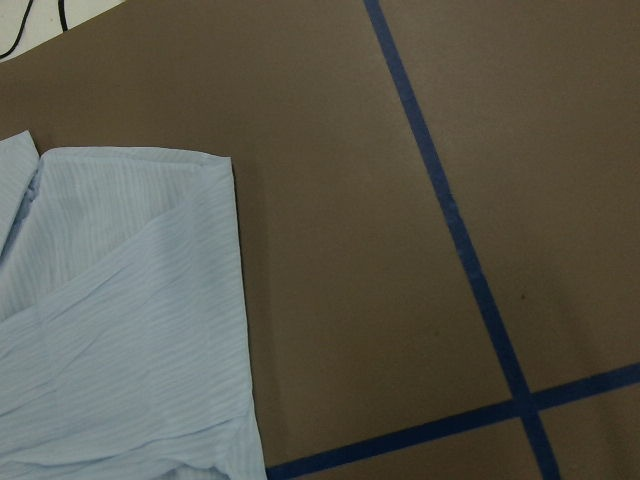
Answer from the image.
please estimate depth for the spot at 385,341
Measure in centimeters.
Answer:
About 28.9 centimeters.
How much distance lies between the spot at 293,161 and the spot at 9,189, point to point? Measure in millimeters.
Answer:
About 242 millimeters.
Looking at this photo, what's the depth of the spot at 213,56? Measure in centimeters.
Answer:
About 36.9 centimeters.
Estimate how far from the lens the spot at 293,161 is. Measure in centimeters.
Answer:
About 33.2 centimeters.
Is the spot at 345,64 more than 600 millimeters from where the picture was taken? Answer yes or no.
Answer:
No.
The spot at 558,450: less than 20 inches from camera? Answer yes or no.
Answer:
Yes.
